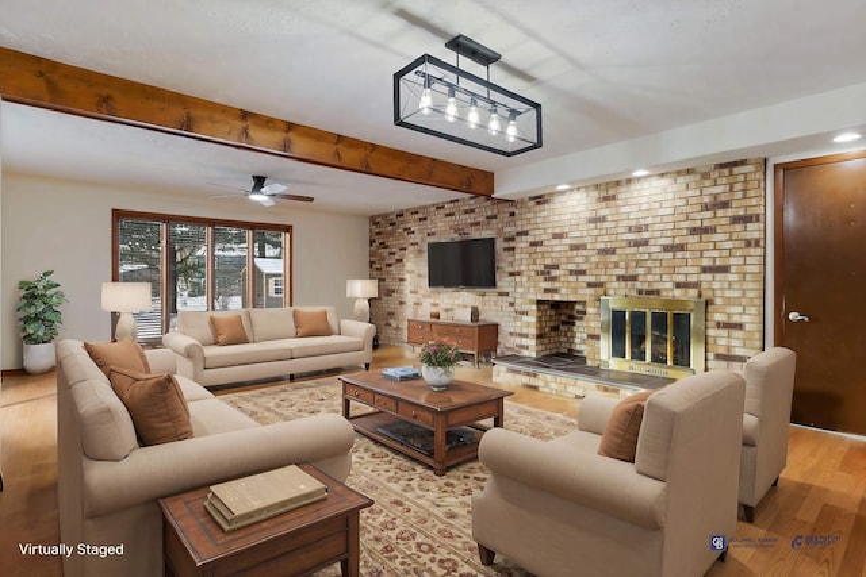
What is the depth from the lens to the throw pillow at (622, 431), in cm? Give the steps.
Edges: (640, 392), (622, 461)
Physical size across the view ≈ 26.0 cm
Size in pixels = sqrt((640 - 622)^2 + (461 - 392)^2) = 71 px
Focal length ≈ 470 px
Distance = focal length * physical size / size in pixels = 470 * 26.0 / 71 = 172.1 cm
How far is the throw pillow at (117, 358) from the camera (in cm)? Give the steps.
Edges: (84, 343), (151, 372)
Physical size across the view ≈ 41.5 cm
Size in pixels = sqrt((151 - 84)^2 + (372 - 343)^2) = 73 px
Distance = focal length * physical size / size in pixels = 470 * 41.5 / 73 = 267.2 cm
